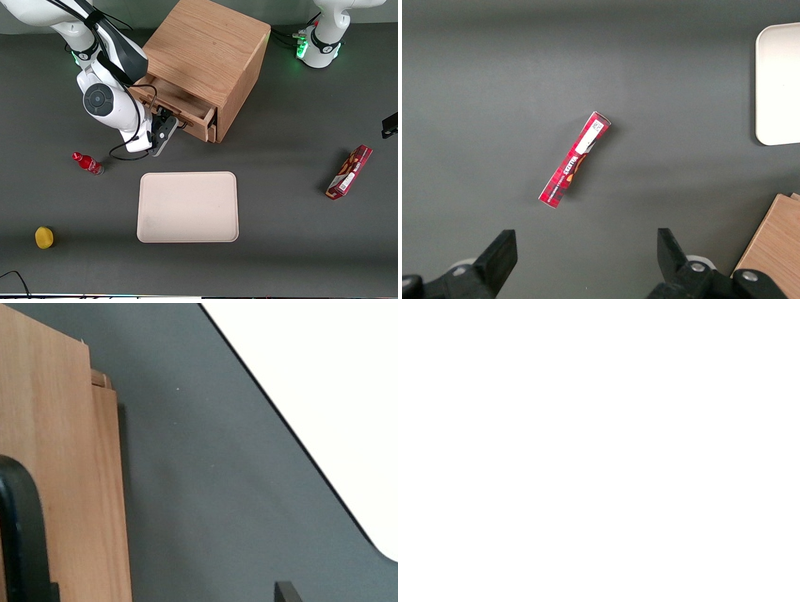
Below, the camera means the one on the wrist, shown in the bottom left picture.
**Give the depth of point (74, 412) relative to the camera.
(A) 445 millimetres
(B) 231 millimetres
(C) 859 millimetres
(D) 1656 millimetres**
B

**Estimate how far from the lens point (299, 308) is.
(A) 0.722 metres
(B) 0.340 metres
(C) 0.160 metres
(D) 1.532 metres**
B

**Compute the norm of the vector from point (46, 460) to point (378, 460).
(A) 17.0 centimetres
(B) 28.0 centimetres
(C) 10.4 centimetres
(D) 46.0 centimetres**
B

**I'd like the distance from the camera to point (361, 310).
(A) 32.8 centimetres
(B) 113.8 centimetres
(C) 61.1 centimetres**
A

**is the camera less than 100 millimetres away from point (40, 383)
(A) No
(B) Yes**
A

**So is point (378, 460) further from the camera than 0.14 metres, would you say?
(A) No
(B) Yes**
B

